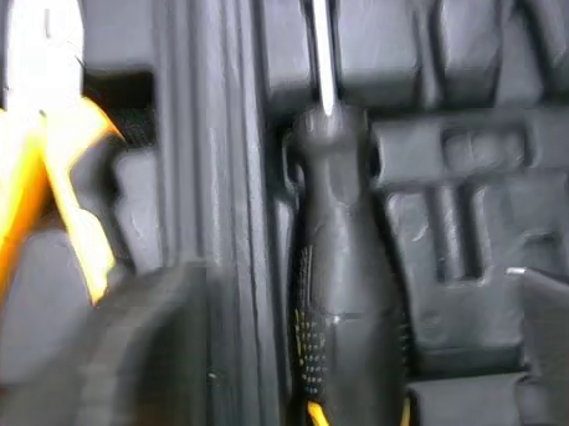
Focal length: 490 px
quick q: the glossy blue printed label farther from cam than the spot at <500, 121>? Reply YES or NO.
There isn't a glossy blue printed label in this view.
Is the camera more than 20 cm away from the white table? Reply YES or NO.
This photo doesn't show any white table.
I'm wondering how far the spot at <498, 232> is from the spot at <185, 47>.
9.0 cm
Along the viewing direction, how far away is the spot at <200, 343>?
9.2 cm
